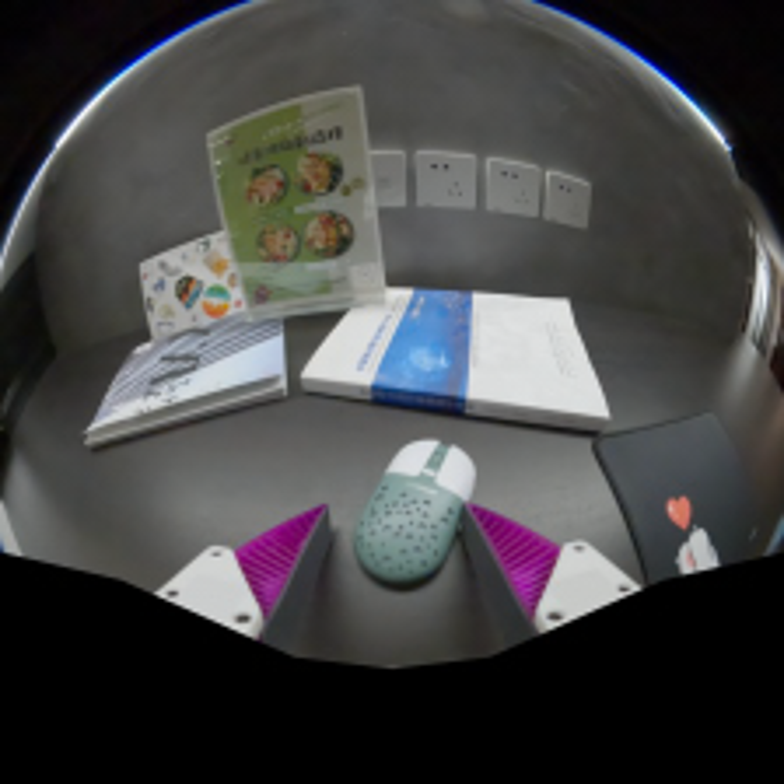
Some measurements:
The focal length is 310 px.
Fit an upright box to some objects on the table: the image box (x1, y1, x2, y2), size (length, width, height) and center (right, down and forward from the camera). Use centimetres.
- green and white computer mouse: [354, 441, 476, 584], [8.8, 5.1, 4.8], [1.5, 7.6, 17.3] cm

